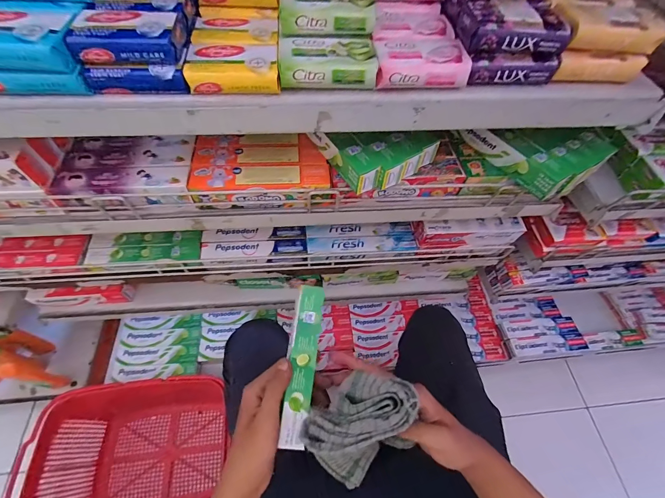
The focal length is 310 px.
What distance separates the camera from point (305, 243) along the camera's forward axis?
504 mm

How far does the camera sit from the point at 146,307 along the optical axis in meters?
0.645

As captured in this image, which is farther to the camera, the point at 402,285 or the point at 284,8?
the point at 402,285

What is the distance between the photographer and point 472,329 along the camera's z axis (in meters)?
0.880

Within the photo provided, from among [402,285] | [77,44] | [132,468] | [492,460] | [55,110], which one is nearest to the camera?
[77,44]

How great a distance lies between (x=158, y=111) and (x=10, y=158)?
181 millimetres

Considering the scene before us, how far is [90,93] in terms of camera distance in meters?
0.255

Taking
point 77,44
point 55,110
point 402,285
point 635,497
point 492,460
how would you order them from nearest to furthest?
point 77,44 → point 55,110 → point 492,460 → point 402,285 → point 635,497

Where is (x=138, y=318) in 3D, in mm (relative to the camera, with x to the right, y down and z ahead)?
(-521, 186, 843)

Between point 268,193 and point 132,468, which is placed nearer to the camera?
point 268,193

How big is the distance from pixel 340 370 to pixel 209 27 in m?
0.365

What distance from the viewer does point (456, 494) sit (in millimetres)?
357

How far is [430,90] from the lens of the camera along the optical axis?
0.283 metres

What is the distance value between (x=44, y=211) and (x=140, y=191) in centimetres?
11.5

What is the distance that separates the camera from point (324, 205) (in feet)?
1.313

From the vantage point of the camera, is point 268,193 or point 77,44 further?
point 268,193

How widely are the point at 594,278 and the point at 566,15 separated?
590 mm

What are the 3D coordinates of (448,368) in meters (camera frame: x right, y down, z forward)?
(0.202, 0.208, 0.546)

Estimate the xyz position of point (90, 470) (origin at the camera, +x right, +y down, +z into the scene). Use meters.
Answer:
(-0.588, 0.538, 0.760)

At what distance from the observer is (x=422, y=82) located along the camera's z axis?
0.893 feet

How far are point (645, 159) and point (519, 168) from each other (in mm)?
201

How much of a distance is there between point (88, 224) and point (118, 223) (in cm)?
3.4

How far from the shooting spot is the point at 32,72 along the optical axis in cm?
23.6
